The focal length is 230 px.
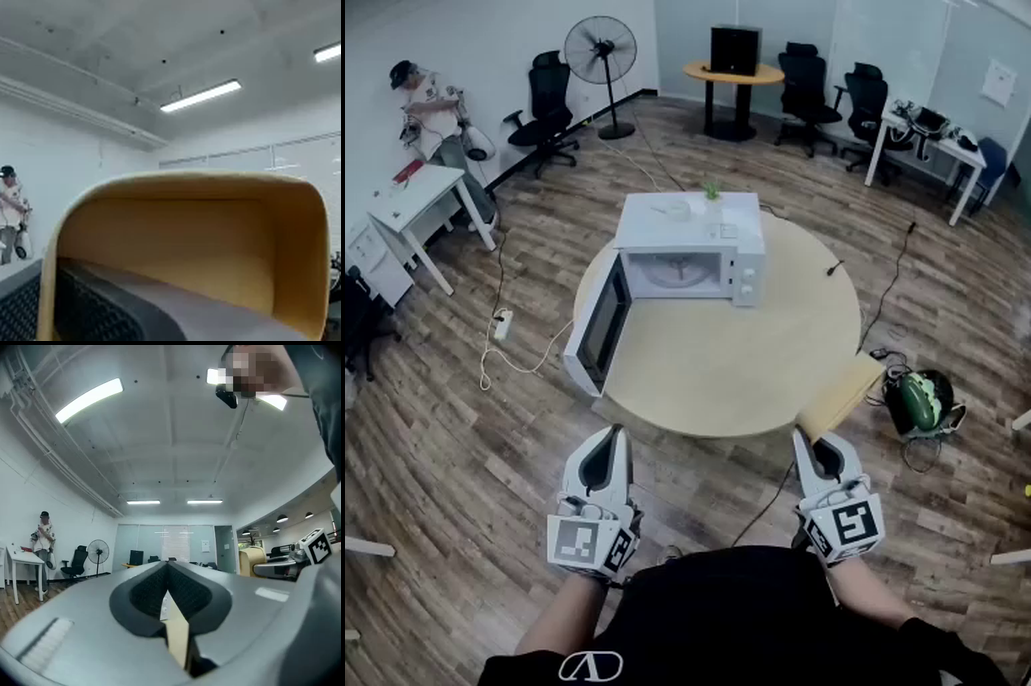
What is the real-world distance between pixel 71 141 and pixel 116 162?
45.75 inches

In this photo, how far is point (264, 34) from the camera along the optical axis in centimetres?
347.8

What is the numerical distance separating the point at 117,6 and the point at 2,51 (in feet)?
6.22

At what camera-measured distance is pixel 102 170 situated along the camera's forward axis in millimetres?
4398

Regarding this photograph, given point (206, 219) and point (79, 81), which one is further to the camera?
point (79, 81)

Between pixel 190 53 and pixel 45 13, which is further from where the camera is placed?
pixel 190 53

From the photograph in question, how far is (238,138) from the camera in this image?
15.339 ft

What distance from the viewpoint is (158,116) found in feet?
18.54

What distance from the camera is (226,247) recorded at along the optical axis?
0.16 metres

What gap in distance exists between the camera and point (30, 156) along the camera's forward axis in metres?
3.10

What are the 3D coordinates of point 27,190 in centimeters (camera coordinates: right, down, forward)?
(-210.9, 34.7, 302.5)

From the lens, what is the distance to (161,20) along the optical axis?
127.46 inches

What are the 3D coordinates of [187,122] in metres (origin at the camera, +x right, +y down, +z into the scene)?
(0.399, -1.045, 5.351)

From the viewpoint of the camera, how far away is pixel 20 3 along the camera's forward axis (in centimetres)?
228.7

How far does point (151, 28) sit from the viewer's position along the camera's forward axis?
337.7cm

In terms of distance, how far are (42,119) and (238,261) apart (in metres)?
3.92

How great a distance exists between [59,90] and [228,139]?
3.32 metres

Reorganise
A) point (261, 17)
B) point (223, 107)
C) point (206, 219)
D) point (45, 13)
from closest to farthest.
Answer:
point (206, 219)
point (45, 13)
point (261, 17)
point (223, 107)

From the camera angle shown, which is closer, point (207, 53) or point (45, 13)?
point (45, 13)

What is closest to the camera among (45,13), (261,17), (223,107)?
(45,13)

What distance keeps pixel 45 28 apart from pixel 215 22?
2655 millimetres

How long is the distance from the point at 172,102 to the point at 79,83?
1712 mm

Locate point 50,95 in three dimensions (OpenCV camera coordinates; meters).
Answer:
(-1.625, -1.092, 2.847)
